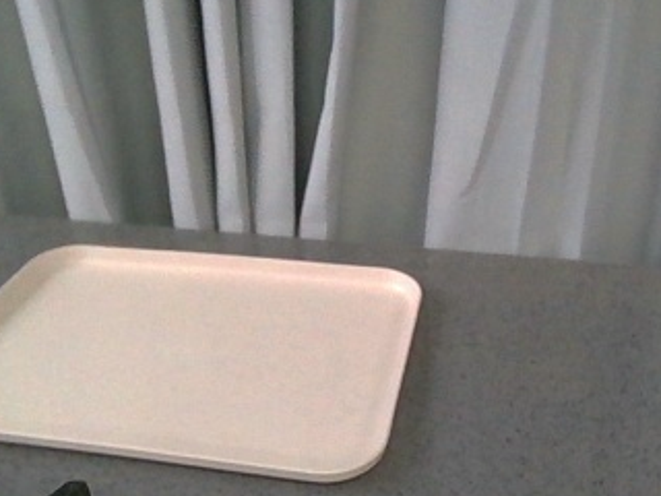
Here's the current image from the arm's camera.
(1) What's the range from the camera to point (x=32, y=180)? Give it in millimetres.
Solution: Around 775 mm
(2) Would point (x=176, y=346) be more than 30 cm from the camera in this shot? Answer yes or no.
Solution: Yes
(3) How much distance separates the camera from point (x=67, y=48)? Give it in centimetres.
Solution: Around 67.4 cm
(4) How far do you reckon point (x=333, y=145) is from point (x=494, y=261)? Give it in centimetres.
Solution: Around 15.8 cm
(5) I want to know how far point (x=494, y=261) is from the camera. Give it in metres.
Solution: Around 0.661 m
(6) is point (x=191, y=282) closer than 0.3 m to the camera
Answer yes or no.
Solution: No
